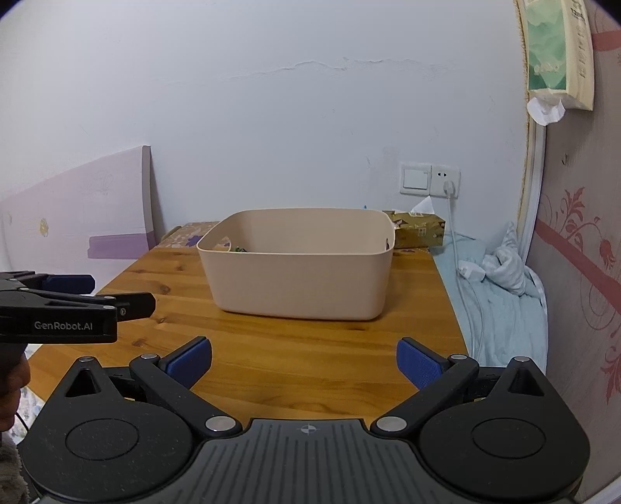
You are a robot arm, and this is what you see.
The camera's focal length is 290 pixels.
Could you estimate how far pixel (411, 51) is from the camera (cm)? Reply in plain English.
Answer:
The image puts pixel (411, 51) at a depth of 55.9 centimetres.
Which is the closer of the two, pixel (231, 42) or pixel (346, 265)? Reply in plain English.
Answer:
Of the two, pixel (231, 42) and pixel (346, 265), the one nearest the camera is pixel (346, 265).
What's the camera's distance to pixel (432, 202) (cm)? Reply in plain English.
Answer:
The camera's distance to pixel (432, 202) comes out to 75.4 centimetres.
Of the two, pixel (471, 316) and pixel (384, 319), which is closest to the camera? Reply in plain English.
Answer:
Looking at pixel (471, 316) and pixel (384, 319), what sits nearer the lens is pixel (384, 319).
